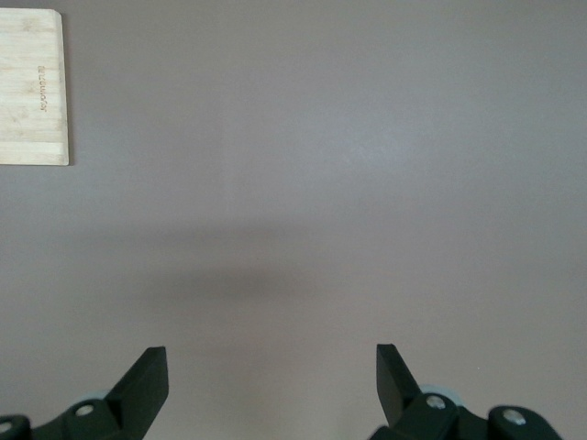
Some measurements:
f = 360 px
depth of point x=266, y=71 (cm): 56.4
measured distance point x=188, y=65 to point x=245, y=86 (cm): 9.8
point x=99, y=328 range from camera (cm): 62.4
lens-to-point x=309, y=51 distance (cm): 55.8
